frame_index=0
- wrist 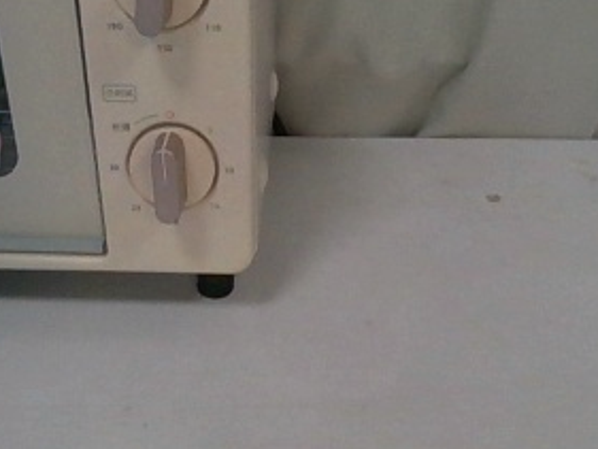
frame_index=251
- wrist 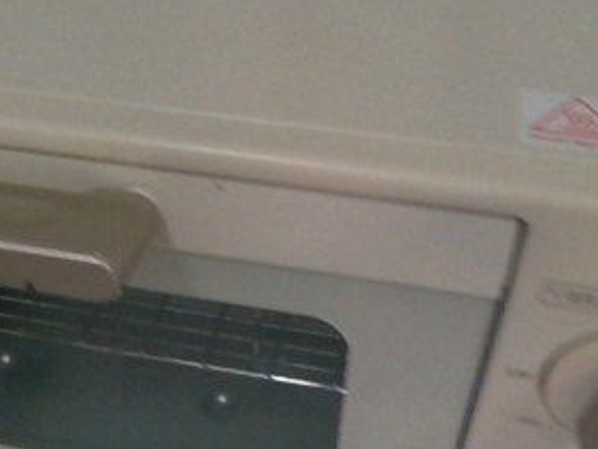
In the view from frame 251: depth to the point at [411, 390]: 22.1 cm
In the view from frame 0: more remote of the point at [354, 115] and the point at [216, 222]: the point at [354, 115]
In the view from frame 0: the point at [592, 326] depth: 41.1 cm
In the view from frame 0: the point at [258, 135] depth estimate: 36.4 cm
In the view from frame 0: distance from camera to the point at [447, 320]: 41.0 cm
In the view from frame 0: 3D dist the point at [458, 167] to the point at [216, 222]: 25.2 cm
